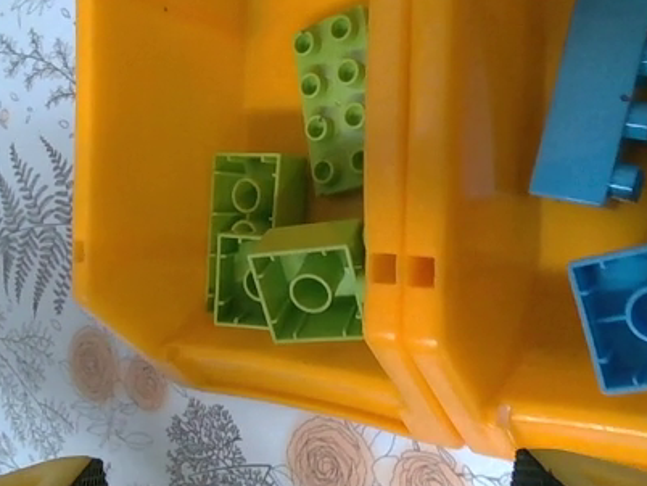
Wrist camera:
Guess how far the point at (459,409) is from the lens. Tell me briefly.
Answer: Depth: 161 mm.
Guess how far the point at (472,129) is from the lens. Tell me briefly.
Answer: Depth: 152 mm.
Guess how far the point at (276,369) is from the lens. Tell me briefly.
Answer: Depth: 207 mm.
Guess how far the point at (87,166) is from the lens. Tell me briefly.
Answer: Depth: 204 mm.
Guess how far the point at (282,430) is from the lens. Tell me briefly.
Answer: Depth: 260 mm.
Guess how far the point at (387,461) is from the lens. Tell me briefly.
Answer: Depth: 234 mm.
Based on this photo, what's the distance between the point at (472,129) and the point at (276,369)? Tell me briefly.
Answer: That's roughly 102 mm.
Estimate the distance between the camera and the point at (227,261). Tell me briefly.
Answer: That's 234 mm.
